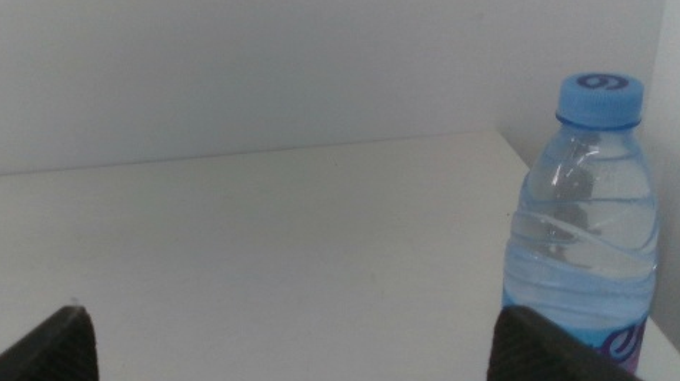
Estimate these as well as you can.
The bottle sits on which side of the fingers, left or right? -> right
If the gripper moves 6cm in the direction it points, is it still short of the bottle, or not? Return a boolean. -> true
